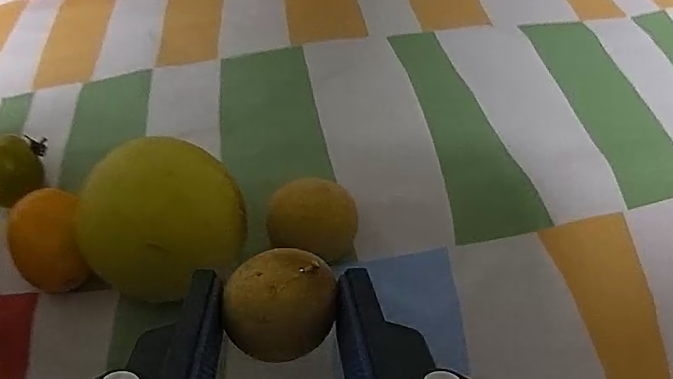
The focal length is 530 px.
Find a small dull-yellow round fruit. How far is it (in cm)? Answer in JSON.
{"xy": [278, 297], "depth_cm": 10.9}
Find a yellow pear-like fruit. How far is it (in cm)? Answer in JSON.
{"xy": [159, 212], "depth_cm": 13.7}
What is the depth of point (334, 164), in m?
0.192
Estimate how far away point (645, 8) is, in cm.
23.7
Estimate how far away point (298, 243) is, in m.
0.153
